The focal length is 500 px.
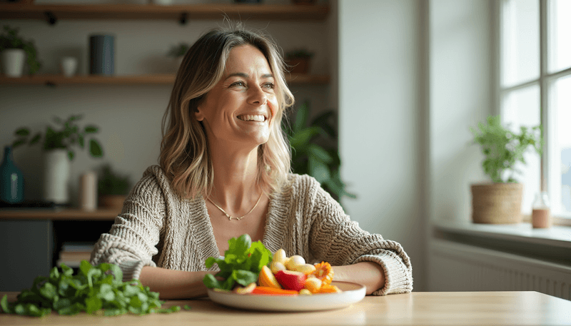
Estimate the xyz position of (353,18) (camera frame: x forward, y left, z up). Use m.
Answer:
(3.21, -0.43, 0.92)

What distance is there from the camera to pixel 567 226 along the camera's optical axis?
2287mm

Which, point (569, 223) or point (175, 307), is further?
point (569, 223)

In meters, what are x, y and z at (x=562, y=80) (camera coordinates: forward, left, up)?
(2.37, -1.30, 0.39)

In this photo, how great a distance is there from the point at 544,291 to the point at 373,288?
110 cm

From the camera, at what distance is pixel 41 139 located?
3.56 meters

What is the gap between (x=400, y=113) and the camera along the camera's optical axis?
3199 millimetres

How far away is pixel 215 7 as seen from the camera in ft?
11.1

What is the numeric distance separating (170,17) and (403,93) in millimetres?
1701

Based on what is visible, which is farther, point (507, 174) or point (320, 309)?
point (507, 174)

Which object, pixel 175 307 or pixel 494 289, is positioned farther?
pixel 494 289

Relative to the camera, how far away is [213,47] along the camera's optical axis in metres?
1.61

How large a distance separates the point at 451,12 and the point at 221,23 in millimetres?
1546

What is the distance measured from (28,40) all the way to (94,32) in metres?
0.46

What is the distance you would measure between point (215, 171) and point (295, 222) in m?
0.33

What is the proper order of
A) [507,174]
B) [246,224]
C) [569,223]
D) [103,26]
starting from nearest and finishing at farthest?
1. [246,224]
2. [569,223]
3. [507,174]
4. [103,26]

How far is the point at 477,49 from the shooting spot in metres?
3.06

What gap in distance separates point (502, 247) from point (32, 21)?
3371mm

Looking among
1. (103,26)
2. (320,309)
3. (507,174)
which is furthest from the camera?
(103,26)

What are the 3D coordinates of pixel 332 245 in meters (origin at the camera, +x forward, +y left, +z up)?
(1.47, -0.14, -0.24)

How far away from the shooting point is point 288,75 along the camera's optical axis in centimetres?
347

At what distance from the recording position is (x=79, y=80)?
11.1 ft

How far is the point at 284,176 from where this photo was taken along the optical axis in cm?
171
